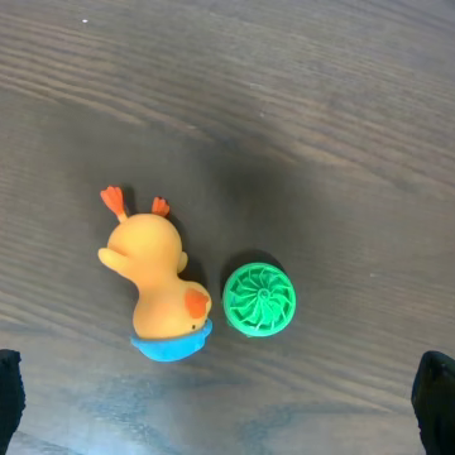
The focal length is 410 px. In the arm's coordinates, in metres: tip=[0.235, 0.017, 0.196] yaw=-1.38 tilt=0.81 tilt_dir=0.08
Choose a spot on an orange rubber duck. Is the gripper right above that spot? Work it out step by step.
Orange rubber duck: at (143, 254)
Where the gripper would land: (178, 375)
Gap right in the picture ≈ -0.027 m
Gap up in the picture ≈ 0.075 m
Picture right, in the arm's axes = (cos(yaw), sin(yaw)) = (cos(-1.38), sin(-1.38)) = (0.190, -0.982)
Picture up, in the arm's axes = (-sin(yaw), cos(yaw)) = (0.982, 0.190)
Move = gap right × picture right + gap up × picture up = -0.027 × (0.190, -0.982) + 0.075 × (0.982, 0.190) = (0.069, 0.041) m
New position = tip + move = (0.235, 0.017) + (0.069, 0.041) = (0.304, 0.058) m
Length of the move = √(0.069² + 0.041²) = 0.080 m
Lined up (within 0.02 m)? 0.080 ≥ 0.02, so no
